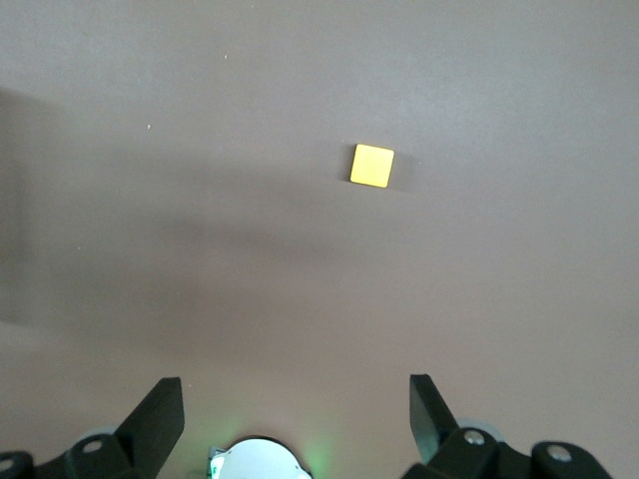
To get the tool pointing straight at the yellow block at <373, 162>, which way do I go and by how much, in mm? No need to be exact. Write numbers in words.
eighty-four millimetres to the right, one hundred twenty-four millimetres up
